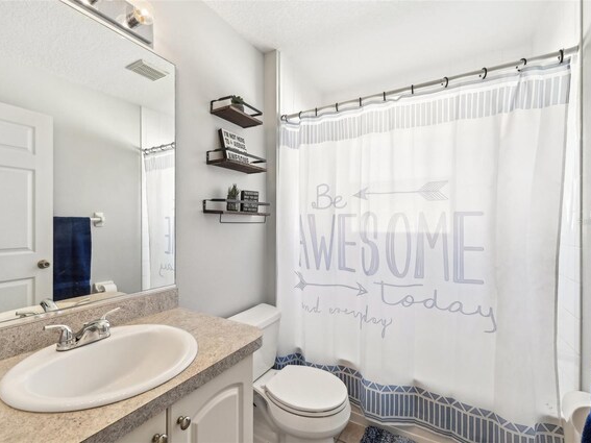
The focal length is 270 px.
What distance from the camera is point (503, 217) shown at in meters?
1.33

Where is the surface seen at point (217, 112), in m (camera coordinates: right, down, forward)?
(-0.45, -0.62, 1.53)

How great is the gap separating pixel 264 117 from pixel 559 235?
1.77 metres

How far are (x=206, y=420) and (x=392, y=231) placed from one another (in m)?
1.24

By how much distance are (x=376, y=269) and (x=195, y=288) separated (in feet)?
3.34

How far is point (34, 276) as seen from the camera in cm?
85

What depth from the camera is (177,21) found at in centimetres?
135

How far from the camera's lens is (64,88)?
3.02 ft

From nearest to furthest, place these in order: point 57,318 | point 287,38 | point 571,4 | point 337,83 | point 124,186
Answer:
point 57,318 → point 124,186 → point 571,4 → point 287,38 → point 337,83

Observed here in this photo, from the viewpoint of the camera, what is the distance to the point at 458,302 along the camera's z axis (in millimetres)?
1440

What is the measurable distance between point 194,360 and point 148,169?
85 centimetres

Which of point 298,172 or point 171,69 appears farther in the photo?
point 298,172

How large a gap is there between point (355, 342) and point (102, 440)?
4.69ft

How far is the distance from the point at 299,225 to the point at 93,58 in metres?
1.33

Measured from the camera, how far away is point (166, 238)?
128cm

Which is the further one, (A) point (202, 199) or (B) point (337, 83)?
(B) point (337, 83)

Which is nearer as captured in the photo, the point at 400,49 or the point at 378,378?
the point at 378,378

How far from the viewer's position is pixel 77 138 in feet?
3.12

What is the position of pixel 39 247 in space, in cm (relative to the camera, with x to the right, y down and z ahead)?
(-85, 9, 86)

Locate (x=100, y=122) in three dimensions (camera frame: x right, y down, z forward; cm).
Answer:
(-77, -39, 103)

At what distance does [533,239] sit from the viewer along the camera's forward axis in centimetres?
129

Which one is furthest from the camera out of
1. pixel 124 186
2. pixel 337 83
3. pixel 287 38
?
pixel 337 83

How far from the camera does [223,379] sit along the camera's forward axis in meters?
0.83
